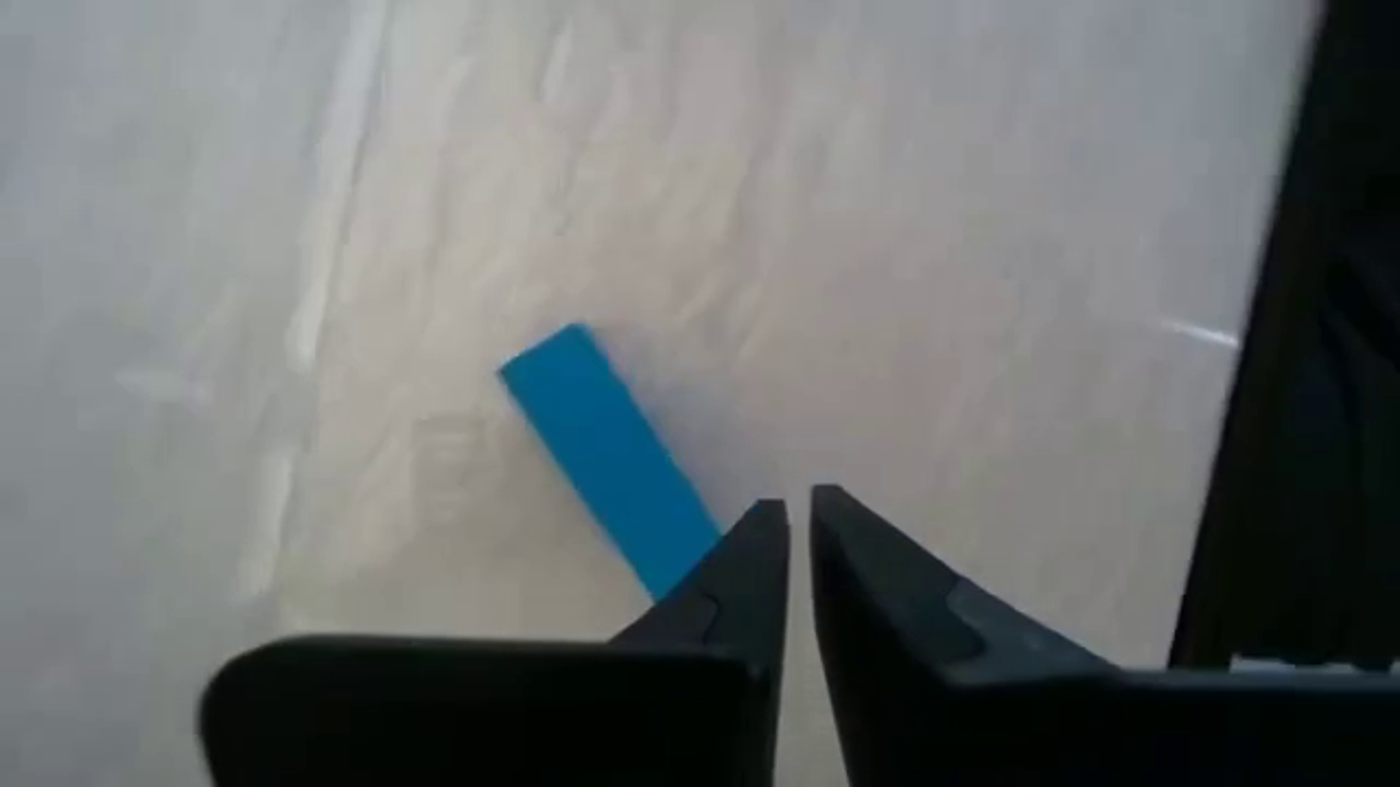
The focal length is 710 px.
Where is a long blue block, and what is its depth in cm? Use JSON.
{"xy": [572, 394], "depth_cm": 17.8}
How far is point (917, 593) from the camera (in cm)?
7.0
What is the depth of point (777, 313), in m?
0.198
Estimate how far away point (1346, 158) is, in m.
0.227
